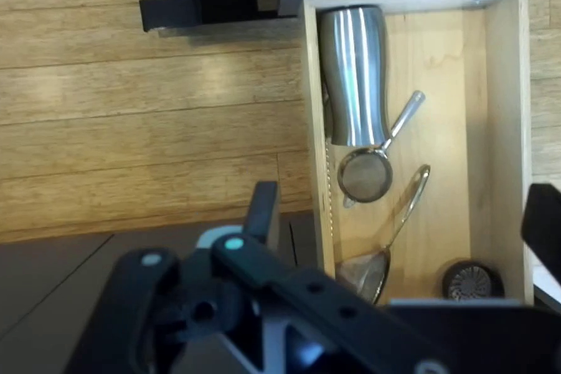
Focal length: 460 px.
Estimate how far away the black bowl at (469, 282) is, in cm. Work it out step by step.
Actual span ≈ 8.5 cm
Edge pixels: (442, 280), (502, 280)
Span in the image = 502 − 442 = 60 px
Depth = focal length × actual span ÷ span in the image = 460 × 8.5 ÷ 60 = 65.2 cm
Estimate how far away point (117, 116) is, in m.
1.290
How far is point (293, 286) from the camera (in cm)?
9.2
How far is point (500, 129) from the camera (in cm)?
62.2
